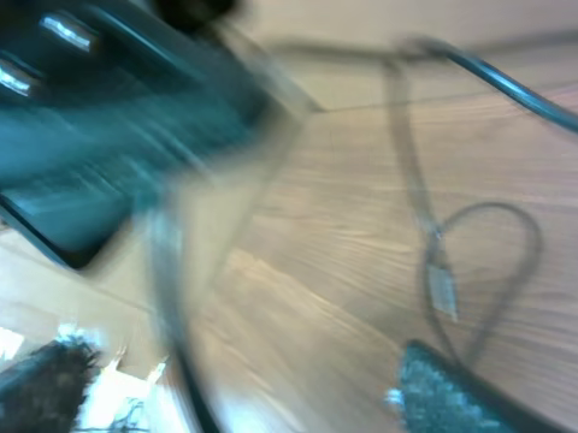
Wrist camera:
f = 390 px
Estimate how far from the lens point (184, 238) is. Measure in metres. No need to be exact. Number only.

0.88

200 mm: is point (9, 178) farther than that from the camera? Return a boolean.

False

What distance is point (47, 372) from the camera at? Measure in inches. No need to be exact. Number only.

3

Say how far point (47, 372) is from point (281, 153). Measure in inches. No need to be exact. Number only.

36

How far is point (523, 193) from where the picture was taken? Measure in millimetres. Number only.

484

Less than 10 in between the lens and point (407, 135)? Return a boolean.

False

